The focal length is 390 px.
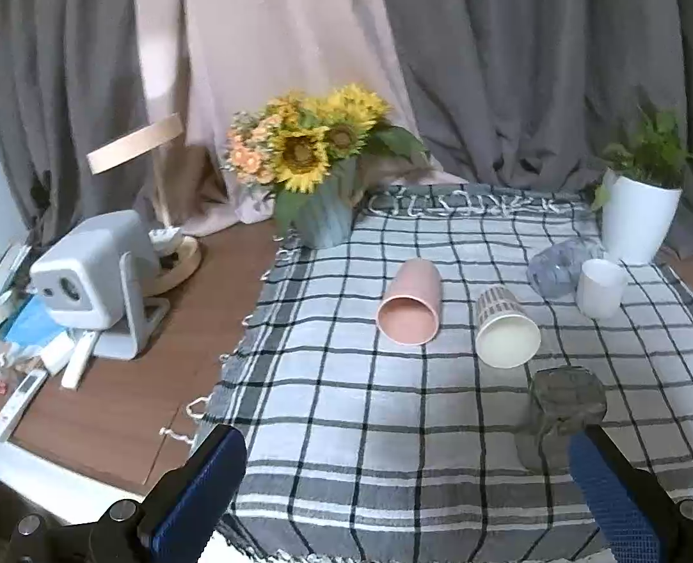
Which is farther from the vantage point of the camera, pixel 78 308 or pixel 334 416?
pixel 78 308

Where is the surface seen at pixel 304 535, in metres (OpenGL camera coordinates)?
(-0.049, -0.239, -0.317)

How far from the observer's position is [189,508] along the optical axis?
0.240ft

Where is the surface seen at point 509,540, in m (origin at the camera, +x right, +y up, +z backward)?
(0.141, -0.237, -0.278)

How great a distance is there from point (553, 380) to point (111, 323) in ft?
1.790

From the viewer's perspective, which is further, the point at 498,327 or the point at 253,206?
the point at 253,206

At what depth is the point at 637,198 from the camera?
485mm

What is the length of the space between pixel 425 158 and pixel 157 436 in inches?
26.76

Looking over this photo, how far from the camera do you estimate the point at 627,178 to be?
486 millimetres

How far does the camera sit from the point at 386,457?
350 millimetres

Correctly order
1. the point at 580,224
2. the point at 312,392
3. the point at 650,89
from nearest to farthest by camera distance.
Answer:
the point at 312,392 → the point at 650,89 → the point at 580,224

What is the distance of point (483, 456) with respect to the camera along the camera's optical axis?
0.331 meters

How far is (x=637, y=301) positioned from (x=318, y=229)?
0.540 m

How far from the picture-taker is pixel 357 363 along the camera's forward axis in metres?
0.463

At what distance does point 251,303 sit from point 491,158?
0.516 m

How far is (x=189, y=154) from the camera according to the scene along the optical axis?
80.4cm

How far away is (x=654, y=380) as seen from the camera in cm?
35.2

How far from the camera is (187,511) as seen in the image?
7.2cm

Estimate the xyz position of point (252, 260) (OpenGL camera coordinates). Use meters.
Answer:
(-0.177, 0.041, -0.722)

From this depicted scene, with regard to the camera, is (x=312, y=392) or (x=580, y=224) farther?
(x=580, y=224)

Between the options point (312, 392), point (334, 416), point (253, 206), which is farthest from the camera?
point (253, 206)

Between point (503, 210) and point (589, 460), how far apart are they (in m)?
0.712

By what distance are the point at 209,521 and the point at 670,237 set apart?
829 millimetres
